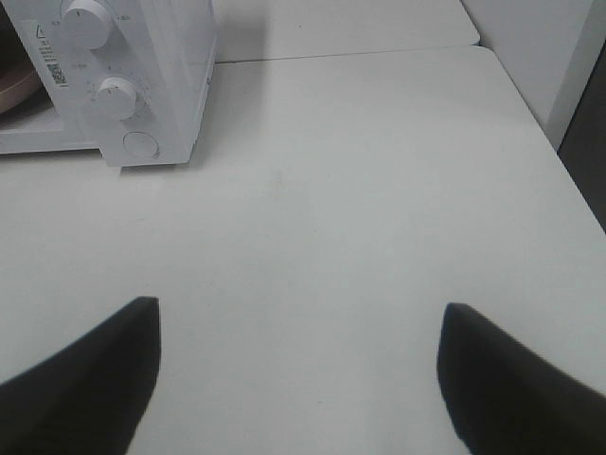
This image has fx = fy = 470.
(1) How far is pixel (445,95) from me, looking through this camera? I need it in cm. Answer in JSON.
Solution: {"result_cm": 60.4}
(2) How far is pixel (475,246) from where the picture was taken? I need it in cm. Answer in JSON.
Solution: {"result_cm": 43.6}
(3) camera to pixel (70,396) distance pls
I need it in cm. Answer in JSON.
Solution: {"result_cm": 6.9}
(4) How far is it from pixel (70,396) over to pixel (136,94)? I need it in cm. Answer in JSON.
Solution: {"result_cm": 43.4}
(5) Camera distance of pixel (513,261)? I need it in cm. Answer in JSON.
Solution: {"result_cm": 42.3}
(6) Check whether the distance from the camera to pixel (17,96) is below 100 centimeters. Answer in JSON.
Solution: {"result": true}
